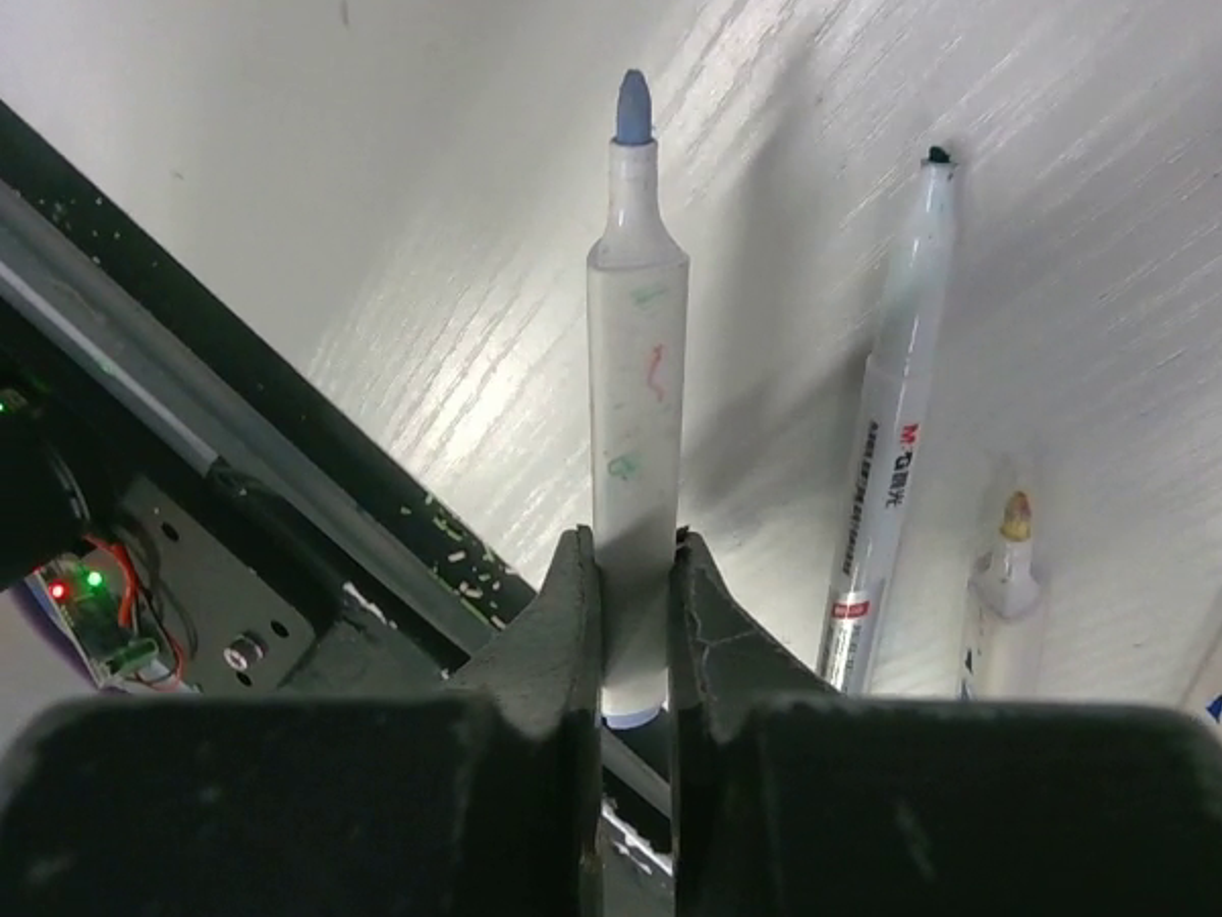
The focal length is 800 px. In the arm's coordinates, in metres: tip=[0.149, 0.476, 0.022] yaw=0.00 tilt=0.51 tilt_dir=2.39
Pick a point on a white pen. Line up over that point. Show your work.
White pen: pixel (893, 398)
Going straight down, the gripper lands at: (663, 509)
Error right in the picture ≈ 0.040 m
Error up in the picture ≈ 0.036 m
Picture right, in the arm's axes = (cos(yaw), sin(yaw)) = (cos(0.00), sin(0.00)) = (1.000, 0.000)
Picture up, in the arm's axes = (-sin(yaw), cos(yaw)) = (0.000, 1.000)
Move = error right · picture right + error up · picture up = 0.040 · (1.000, 0.000) + 0.036 · (0.000, 1.000) = (0.040, 0.036) m
Target = tip + move = (0.149, 0.476) + (0.040, 0.036) = (0.189, 0.512) m
Length of the move = √(0.040² + 0.036²) = 0.054 m
Lined up already (within 0.02 m)? 0.054 ≥ 0.02, so no
